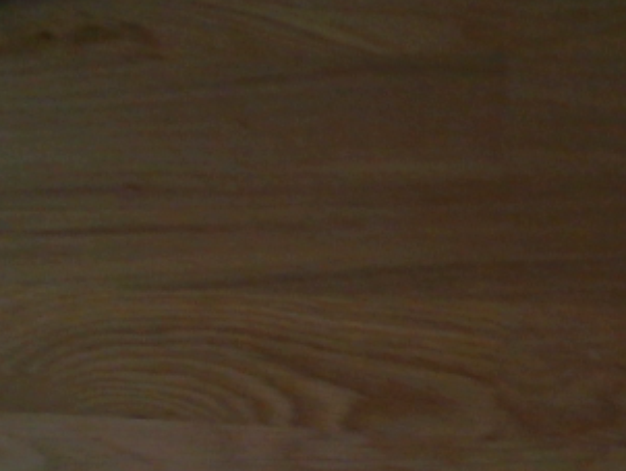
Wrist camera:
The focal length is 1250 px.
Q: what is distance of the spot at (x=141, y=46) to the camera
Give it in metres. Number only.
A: 0.512
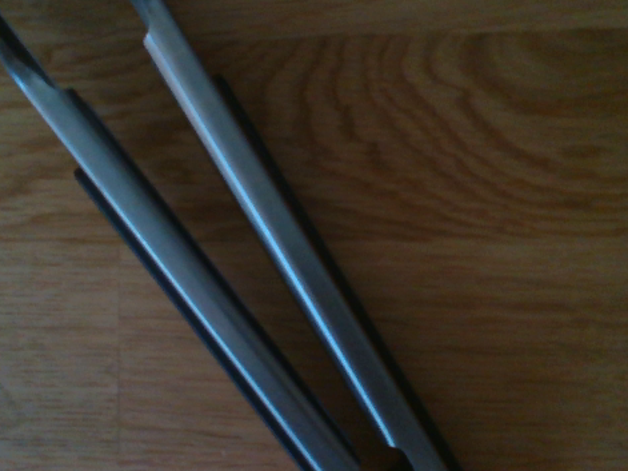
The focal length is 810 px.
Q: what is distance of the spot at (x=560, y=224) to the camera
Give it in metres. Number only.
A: 0.199
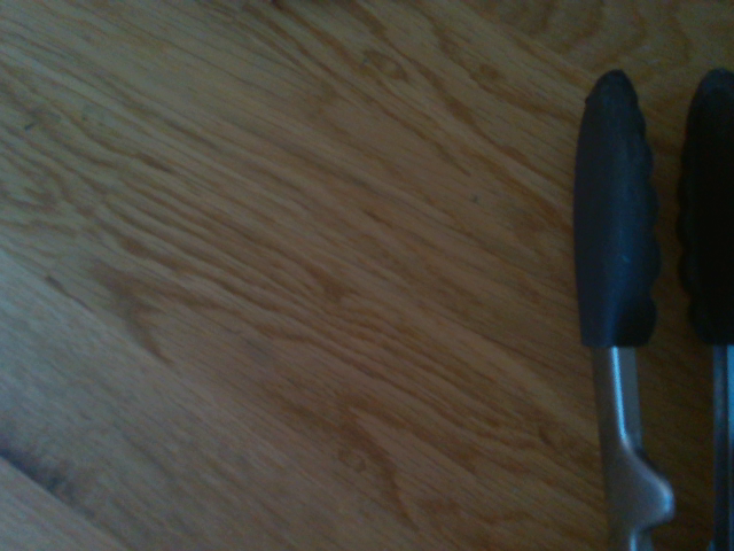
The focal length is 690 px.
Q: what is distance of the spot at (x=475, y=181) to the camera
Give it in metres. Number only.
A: 0.224
